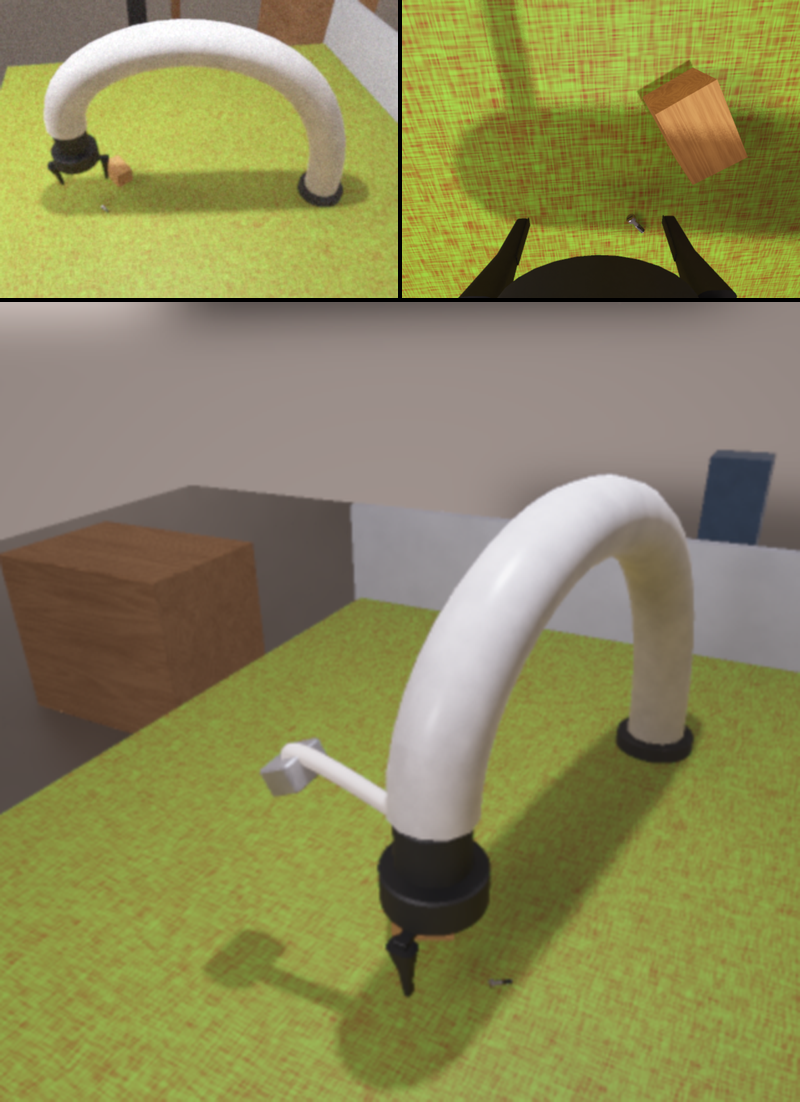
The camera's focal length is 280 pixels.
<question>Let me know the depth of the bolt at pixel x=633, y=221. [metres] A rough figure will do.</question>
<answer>0.21 metres</answer>
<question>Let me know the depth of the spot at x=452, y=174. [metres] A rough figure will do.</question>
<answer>0.19 metres</answer>
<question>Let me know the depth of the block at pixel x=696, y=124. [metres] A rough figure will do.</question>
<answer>0.15 metres</answer>
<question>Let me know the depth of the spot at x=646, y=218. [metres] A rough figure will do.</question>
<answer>0.22 metres</answer>
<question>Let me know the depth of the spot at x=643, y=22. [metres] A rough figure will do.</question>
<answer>0.16 metres</answer>
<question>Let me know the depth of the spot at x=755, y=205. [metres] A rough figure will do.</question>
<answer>0.22 metres</answer>
